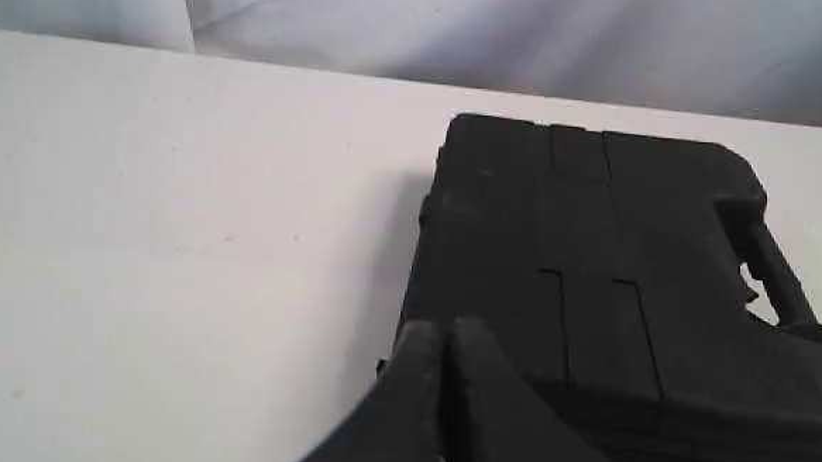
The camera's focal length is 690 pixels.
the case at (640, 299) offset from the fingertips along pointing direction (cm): 18.8
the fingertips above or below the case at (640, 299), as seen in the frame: below
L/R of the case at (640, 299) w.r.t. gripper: right
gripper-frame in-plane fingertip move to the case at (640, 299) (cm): 9.2 to the right, then 8.0 down
